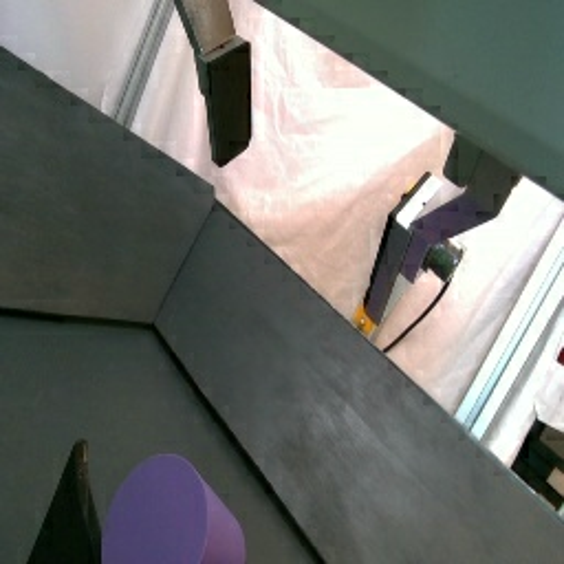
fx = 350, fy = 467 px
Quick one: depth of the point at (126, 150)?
47.1cm.
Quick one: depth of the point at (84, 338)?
38.1cm.
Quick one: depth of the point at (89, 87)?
87.3cm.
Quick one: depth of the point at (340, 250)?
58.4cm.
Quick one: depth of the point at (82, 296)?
39.4cm.
